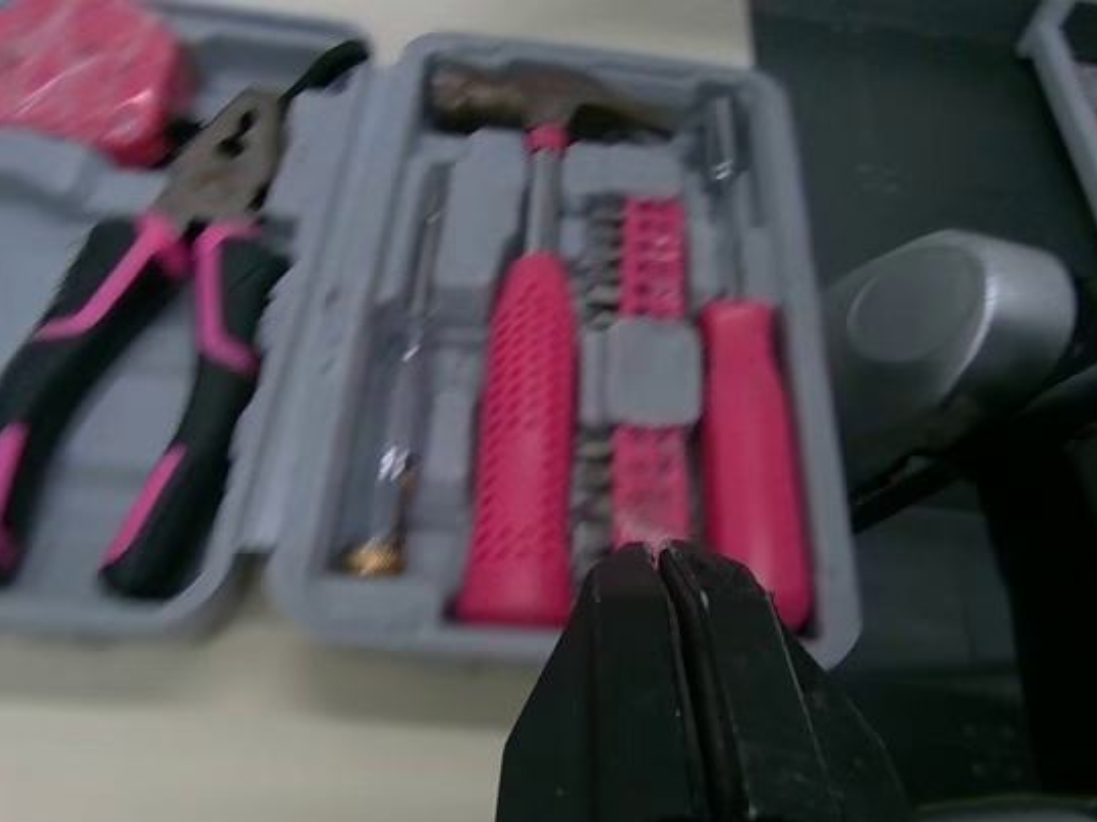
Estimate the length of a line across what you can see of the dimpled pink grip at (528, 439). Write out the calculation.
Actual size ≈ 2.1 cm
Opposite edges: (478, 437), (569, 441)
Size in pixels = √((569 − 478)² + (441 − 437)²) = 91 px
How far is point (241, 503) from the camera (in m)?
0.158
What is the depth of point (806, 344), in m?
0.200
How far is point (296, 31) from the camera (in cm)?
24.3
